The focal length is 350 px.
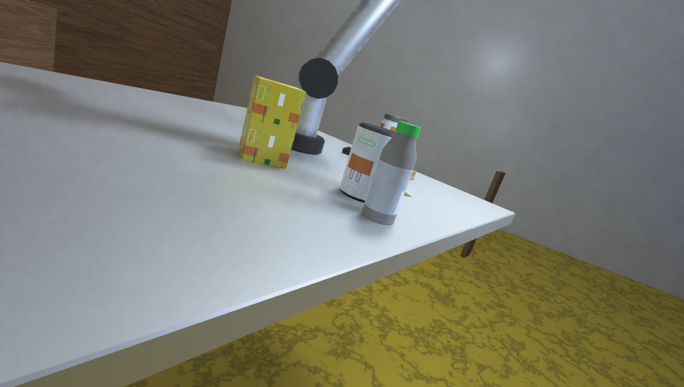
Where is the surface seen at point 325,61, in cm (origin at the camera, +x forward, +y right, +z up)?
(69.6, -3.3, 26.4)

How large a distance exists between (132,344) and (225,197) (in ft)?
0.730

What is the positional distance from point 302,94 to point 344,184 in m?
0.154

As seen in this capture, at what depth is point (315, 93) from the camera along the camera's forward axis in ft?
2.339

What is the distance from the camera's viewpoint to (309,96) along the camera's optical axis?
0.726m

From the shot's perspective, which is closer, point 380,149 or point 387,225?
point 387,225

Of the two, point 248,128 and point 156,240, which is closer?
point 156,240

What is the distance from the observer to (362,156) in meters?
0.505

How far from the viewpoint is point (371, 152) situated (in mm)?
499

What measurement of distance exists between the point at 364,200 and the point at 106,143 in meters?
0.347

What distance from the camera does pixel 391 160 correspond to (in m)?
0.431

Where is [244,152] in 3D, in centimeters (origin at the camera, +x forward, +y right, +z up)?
(54.5, -15.2, 6.4)

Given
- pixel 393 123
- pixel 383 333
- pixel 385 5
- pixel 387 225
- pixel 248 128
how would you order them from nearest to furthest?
pixel 387 225, pixel 248 128, pixel 385 5, pixel 393 123, pixel 383 333

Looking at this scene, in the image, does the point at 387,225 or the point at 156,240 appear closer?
the point at 156,240

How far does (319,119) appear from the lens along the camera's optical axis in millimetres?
756

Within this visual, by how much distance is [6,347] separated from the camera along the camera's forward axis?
152 millimetres

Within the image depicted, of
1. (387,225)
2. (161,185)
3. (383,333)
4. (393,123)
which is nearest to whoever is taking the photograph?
(161,185)

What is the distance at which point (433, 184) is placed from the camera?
2.783ft

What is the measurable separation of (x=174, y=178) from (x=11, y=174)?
0.440 ft

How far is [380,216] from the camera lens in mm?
449

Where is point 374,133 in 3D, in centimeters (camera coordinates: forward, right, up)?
(49.3, 4.6, 8.5)

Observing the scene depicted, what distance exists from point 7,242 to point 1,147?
0.192 meters

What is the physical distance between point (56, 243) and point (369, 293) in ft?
5.260
